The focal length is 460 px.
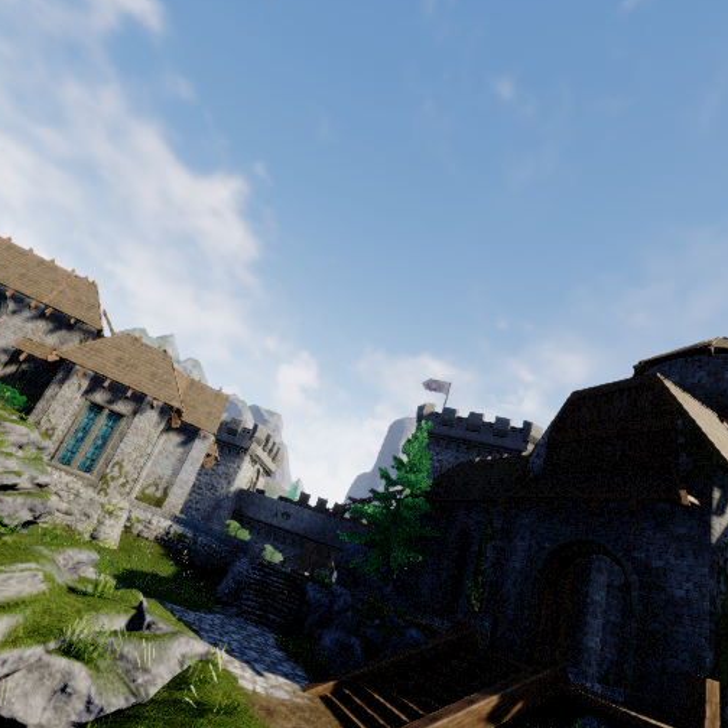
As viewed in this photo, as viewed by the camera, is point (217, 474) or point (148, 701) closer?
point (148, 701)

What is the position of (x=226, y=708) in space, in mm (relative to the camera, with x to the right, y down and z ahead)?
(-2612, 6528, 8347)

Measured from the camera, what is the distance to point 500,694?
9050 mm

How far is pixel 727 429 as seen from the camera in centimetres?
1469

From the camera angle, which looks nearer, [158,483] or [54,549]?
[54,549]

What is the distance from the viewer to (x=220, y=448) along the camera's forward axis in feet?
163

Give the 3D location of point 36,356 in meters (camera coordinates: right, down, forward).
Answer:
(-18.61, -0.33, 25.73)

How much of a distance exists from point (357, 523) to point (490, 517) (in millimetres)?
27022

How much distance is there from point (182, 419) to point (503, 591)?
2111 cm

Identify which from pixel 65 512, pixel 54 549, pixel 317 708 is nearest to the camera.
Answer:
pixel 317 708

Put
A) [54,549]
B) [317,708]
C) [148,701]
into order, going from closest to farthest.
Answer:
[148,701] < [317,708] < [54,549]

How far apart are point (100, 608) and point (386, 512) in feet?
53.0

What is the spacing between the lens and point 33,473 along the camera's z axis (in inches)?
672

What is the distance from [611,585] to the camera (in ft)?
68.0

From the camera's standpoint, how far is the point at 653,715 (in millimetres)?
10100

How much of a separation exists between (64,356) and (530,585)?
24181 mm

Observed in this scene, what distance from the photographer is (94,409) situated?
24.4m

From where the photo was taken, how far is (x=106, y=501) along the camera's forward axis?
23.1 m

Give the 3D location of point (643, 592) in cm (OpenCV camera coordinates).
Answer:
(692, 574, 1145)

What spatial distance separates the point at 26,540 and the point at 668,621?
15534 mm

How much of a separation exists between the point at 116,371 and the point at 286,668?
62.9 ft

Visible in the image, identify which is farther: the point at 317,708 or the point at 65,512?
the point at 65,512

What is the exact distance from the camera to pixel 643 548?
39.7 feet
